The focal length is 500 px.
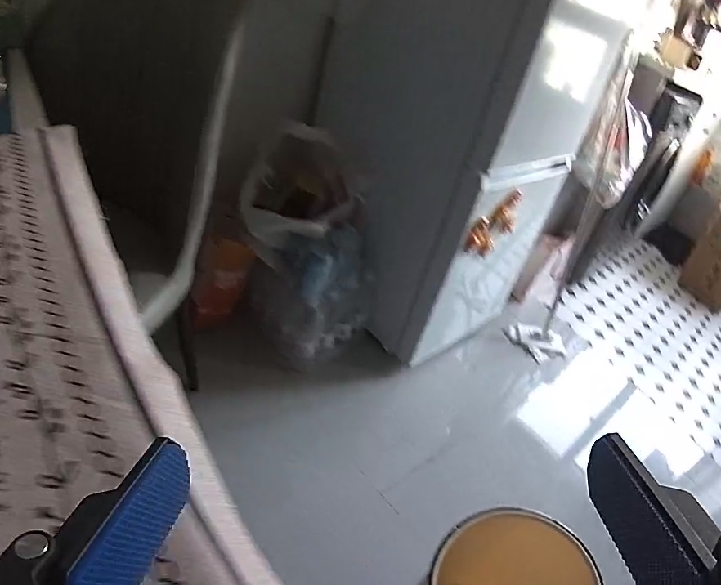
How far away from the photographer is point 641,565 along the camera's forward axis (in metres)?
0.075

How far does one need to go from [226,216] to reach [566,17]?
0.867m

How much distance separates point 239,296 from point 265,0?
0.730 m

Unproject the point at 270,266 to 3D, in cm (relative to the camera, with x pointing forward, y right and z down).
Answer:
(113.2, -20.3, -5.9)

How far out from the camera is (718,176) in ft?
7.407

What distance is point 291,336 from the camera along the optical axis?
3.898 ft

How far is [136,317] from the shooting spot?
0.987ft

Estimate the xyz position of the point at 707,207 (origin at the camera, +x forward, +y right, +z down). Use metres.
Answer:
(2.288, 1.920, -0.487)

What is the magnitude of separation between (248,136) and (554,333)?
1119mm

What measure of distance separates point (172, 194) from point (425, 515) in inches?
31.44

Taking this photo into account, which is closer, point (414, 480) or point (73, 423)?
point (73, 423)

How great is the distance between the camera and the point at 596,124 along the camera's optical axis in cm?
124.0

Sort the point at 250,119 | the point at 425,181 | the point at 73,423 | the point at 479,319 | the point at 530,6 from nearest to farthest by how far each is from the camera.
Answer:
the point at 73,423
the point at 530,6
the point at 425,181
the point at 250,119
the point at 479,319

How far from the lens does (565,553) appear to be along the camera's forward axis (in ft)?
1.852

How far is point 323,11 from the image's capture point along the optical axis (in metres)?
1.062

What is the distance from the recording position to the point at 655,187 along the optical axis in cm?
170.3

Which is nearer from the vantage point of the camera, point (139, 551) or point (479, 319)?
point (139, 551)

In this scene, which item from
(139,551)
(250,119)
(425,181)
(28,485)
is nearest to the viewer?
(139,551)

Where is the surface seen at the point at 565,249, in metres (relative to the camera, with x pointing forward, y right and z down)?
(1.572, 0.678, -0.145)

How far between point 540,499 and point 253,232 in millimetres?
908

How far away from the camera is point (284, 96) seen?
1.163 m

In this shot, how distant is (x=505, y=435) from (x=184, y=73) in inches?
42.54

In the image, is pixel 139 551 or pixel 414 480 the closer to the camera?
pixel 139 551
